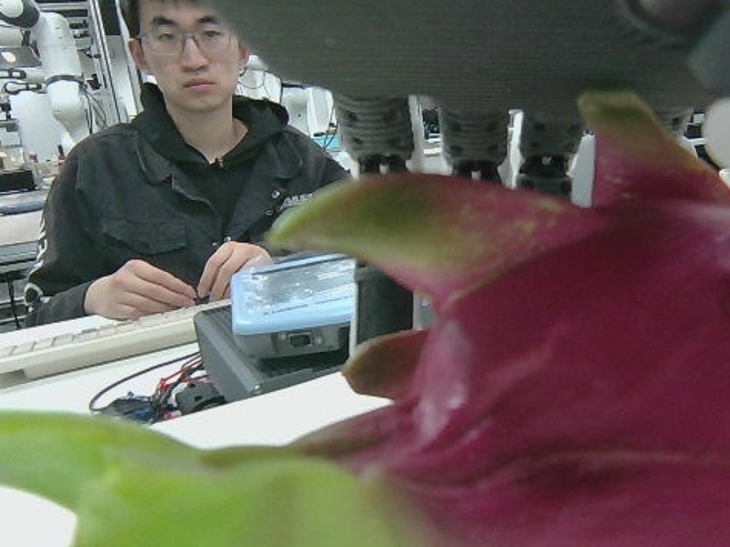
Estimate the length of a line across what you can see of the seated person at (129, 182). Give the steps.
True size ≈ 50.6 cm
Edges: (26, 286), (245, 68)
Size in the image = √((245 − 26)² + (286 − 68)²) = 309 px
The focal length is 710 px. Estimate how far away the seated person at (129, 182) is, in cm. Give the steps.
Depth = focal length × true size / size in the image = 710 × 50.6 / 309 = 116.3 cm
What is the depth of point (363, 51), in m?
0.089
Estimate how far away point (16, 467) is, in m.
0.089
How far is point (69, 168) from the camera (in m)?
1.150
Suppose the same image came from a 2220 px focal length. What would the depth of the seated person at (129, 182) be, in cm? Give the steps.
Depth = focal length × true size / size in the image = 2220 × 50.6 / 309 = 363.5 cm
